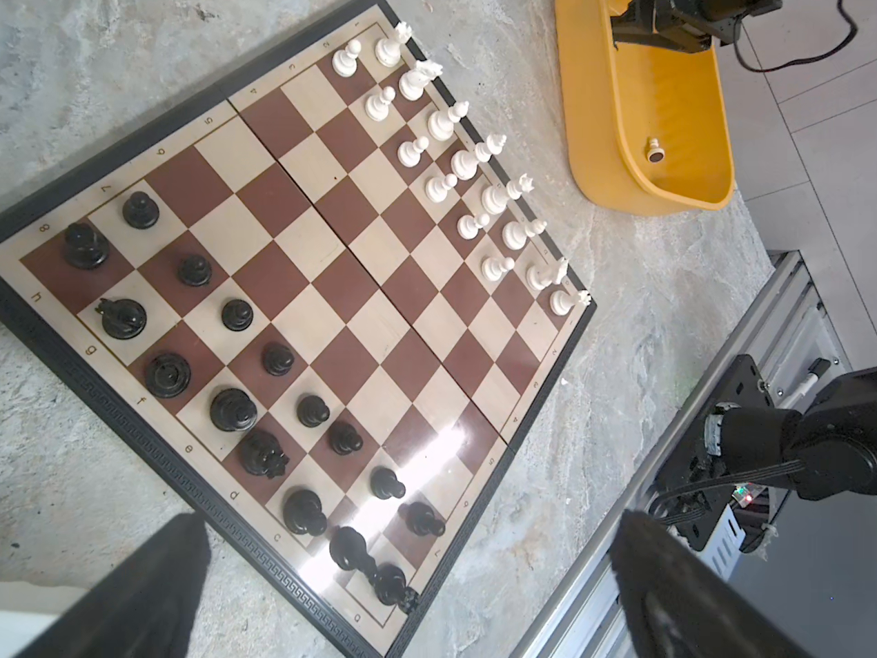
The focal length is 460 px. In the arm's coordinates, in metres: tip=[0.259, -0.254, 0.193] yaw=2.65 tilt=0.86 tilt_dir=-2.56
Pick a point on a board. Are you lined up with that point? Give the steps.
Board: at (431, 351)
Going straight down, the gripper lands at: (249, 460)
Offset right in the image ≈ 0.110 m
Offset up in the image ≈ 0.055 m
Image right, in the arm's axes = (cos(yaw), sin(yaw)) = (cos(2.65), sin(2.65)) = (-0.882, 0.472)
Image up, in the arm's axes = (-sin(yaw), cos(yaw)) = (-0.472, -0.882)
Move = offset right × image right + offset up × image up = 0.110 × (-0.882, 0.472) + 0.055 × (-0.472, -0.882) = (-0.123, 0.003) m
Target = tip + move = (0.259, -0.254) + (-0.123, 0.003) = (0.136, -0.251) m
Length of the move = √((-0.123)² + 0.003²) = 0.123 m
Lined up (within 0.02 m)? 0.123 ≥ 0.02, so no
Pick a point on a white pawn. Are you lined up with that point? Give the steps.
White pawn: at (344, 61)
Going straight down, the gripper lands at: (249, 460)
Offset right in the image ≈ 0.040 m
Offset up in the image ≈ 0.227 m
Image right, in the arm's axes = (cos(yaw), sin(yaw)) = (cos(2.65), sin(2.65)) = (-0.882, 0.472)
Image up, in the arm's axes = (-sin(yaw), cos(yaw)) = (-0.472, -0.882)
Move = offset right × image right + offset up × image up = 0.040 × (-0.882, 0.472) + 0.227 × (-0.472, -0.882) = (-0.142, -0.181) m
Target = tip + move = (0.259, -0.254) + (-0.142, -0.181) = (0.117, -0.435) m
Length of the move = √((-0.142)² + (-0.181)²) = 0.230 m
Lined up (within 0.02 m)? 0.230 ≥ 0.02, so no
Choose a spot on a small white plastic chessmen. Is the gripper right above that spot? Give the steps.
Small white plastic chessmen: at (390, 46)
Going straight down, the gripper lands at: (249, 460)
Offset right in the image ≈ 0.070 m
Offset up in the image ≈ 0.244 m
Image right, in the arm's axes = (cos(yaw), sin(yaw)) = (cos(2.65), sin(2.65)) = (-0.882, 0.472)
Image up, in the arm's axes = (-sin(yaw), cos(yaw)) = (-0.472, -0.882)
Move = offset right × image right + offset up × image up = 0.070 × (-0.882, 0.472) + 0.244 × (-0.472, -0.882) = (-0.177, -0.182) m
Target = tip + move = (0.259, -0.254) + (-0.177, -0.182) = (0.082, -0.436) m
Length of the move = √((-0.177)² + (-0.182)²) = 0.254 m
Lined up (within 0.02 m)? 0.254 ≥ 0.02, so no
